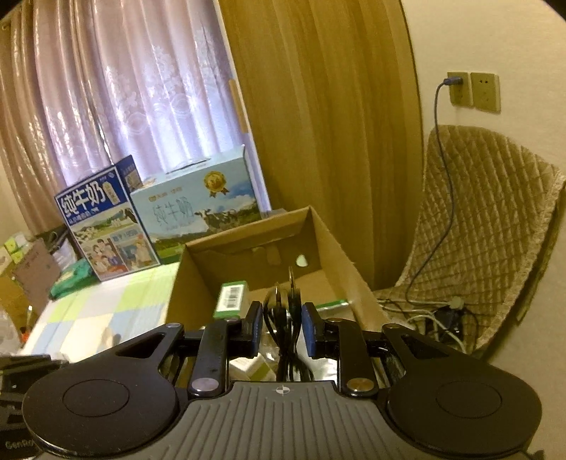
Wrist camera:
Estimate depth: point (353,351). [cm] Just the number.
7.2
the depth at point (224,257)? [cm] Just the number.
42.8
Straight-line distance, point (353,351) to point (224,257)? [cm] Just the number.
37.4
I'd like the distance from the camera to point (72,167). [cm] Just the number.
123.4
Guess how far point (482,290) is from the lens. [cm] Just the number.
47.8
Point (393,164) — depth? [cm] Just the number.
72.6
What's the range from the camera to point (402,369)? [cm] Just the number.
6.1
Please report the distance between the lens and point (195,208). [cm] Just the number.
55.8
